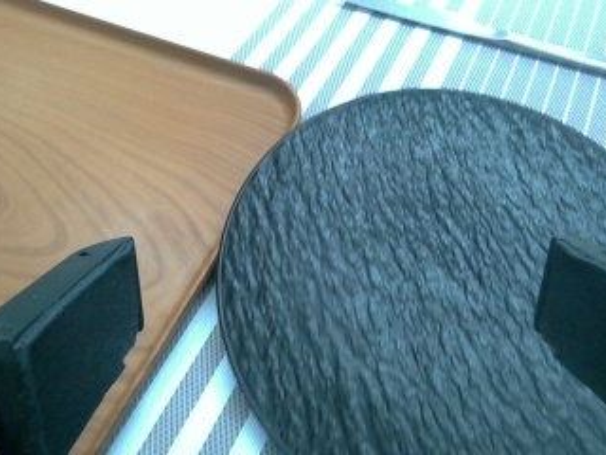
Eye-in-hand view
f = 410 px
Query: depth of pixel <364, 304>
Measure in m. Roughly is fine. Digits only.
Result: 0.18
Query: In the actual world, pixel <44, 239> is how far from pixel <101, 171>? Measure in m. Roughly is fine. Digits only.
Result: 0.05
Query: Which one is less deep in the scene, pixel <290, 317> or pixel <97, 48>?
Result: pixel <290, 317>
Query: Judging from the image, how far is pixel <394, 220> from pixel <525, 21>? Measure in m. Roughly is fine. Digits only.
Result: 0.20
